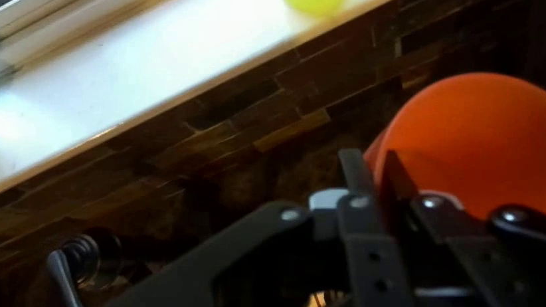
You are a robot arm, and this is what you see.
In this image, the depth of the point at (63,74) is roughly 0.415 m.
Looking at the point at (481,44) and the point at (114,52), what sits nearer the lens is the point at (114,52).
Between the point at (202,153) and the point at (383,191), the lens is nearest to the point at (383,191).
Weighing the point at (420,40) against the point at (111,0) for camera distance, the nearer is the point at (111,0).
The real-world distance between the point at (383,191) and the point at (63,74) is approximately 0.346 m.
The distance separating the point at (420,40) and the point at (202,153) is roughly 0.276 m.
